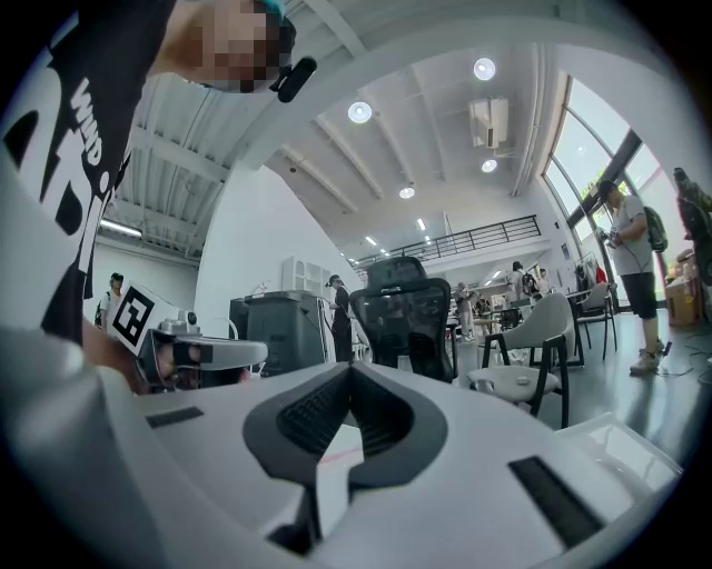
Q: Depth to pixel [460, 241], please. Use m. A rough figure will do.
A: 5.3 m
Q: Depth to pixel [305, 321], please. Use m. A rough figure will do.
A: 1.2 m
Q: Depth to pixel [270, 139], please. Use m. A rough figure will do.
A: 1.1 m
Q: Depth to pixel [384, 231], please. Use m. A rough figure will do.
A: 6.9 m
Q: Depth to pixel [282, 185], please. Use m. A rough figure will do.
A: 3.1 m
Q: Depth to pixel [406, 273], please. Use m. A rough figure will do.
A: 0.8 m
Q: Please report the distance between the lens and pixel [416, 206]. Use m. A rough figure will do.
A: 6.0 m
